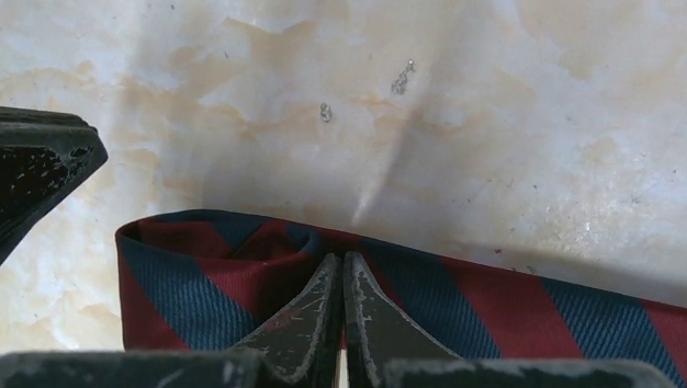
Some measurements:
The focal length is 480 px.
What distance separates point (18,304) from point (653,234), in cm?
Estimated: 23.8 centimeters.
please estimate depth for point (685,255)
[cm]
I'd estimate 12.8 centimeters.
What is the distance between the camera and point (571,105), in cm?
About 12.7 centimeters.
